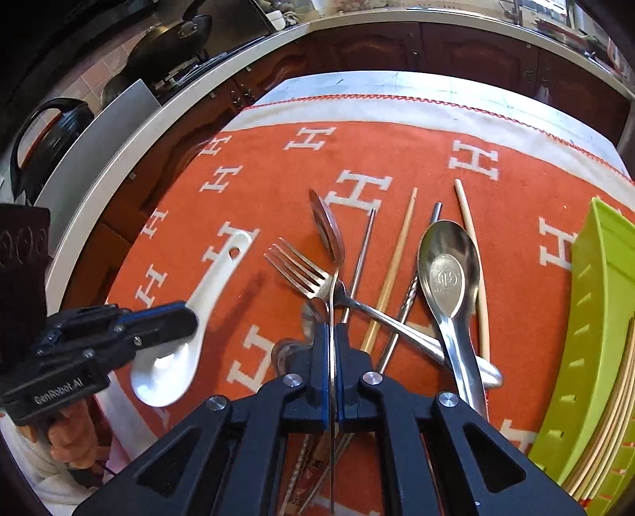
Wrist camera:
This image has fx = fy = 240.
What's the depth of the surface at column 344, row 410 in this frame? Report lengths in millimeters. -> About 69 mm
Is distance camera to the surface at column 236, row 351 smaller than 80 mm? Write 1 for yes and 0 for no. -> 0
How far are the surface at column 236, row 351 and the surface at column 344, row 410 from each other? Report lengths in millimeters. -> About 112 mm
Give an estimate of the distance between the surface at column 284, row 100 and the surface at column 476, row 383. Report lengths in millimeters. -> About 440 mm
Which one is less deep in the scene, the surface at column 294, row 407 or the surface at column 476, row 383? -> The surface at column 294, row 407
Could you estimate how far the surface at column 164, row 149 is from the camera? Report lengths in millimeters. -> About 332 mm
